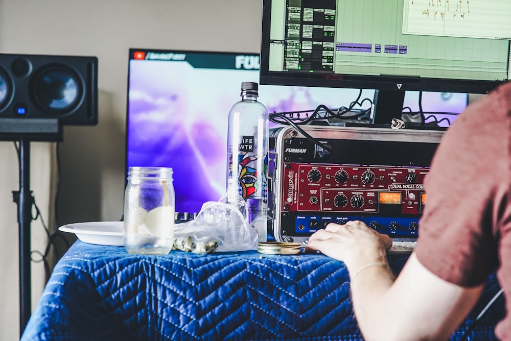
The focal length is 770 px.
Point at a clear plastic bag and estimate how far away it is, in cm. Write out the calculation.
Location: (217, 229)
Endpoints: (174, 237), (248, 223)
Span in the image = √((248 - 174)² + (237 - 223)²) = 75 px
Real span ≈ 12.1 cm
Distance from the camera = focal length × real span / span in the image = 770 × 12.1 / 75 = 124.2 cm
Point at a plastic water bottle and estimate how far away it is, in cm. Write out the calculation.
Location: (250, 156)
Endpoints: (245, 81), (259, 241)
Span in the image = √((259 - 245)² + (241 - 81)²) = 161 px
Real span ≈ 27.8 cm
Distance from the camera = focal length × real span / span in the image = 770 × 27.8 / 161 = 133.0 cm
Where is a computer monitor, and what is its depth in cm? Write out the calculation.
Location: (202, 110)
Endpoints: (128, 122), (463, 94)
Span in the image = √((463 - 128)² + (122 - 94)²) = 336 px
Real span ≈ 80.6 cm
Distance from the camera = focal length × real span / span in the image = 770 × 80.6 / 336 = 184.7 cm
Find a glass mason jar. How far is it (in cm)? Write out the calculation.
Location: (148, 211)
Endpoints: (147, 253), (149, 167)
Span in the image = √((149 - 147)² + (253 - 167)²) = 86 px
Real span ≈ 13.4 cm
Distance from the camera = focal length × real span / span in the image = 770 × 13.4 / 86 = 120.0 cm
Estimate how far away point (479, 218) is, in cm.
88.9
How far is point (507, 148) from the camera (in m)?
0.88
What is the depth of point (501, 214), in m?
0.89
